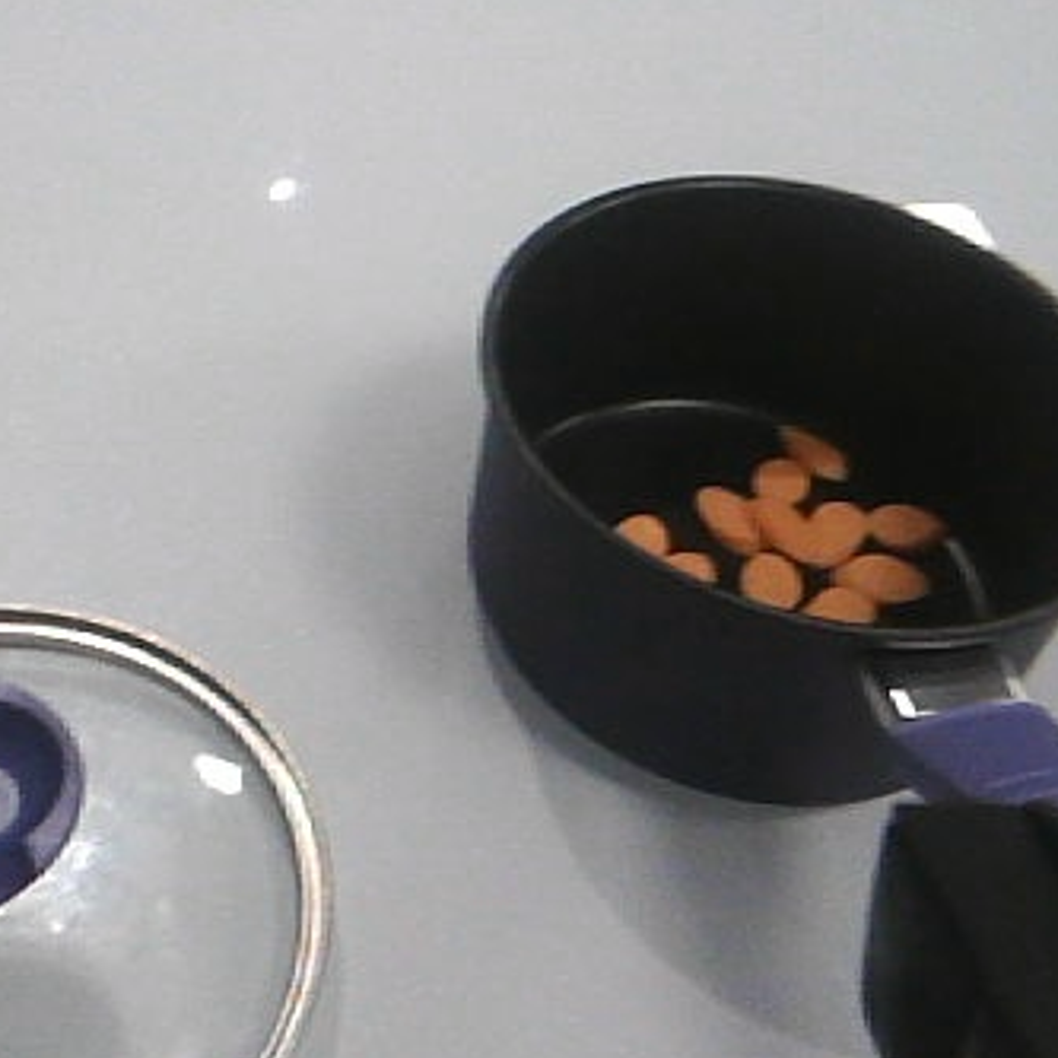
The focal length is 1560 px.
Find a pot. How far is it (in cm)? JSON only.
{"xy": [671, 659], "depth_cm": 37.3}
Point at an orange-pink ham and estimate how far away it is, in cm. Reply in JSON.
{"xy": [795, 529], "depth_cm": 47.3}
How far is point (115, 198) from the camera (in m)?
0.564
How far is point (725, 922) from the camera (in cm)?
38.9
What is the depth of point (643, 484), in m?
0.486
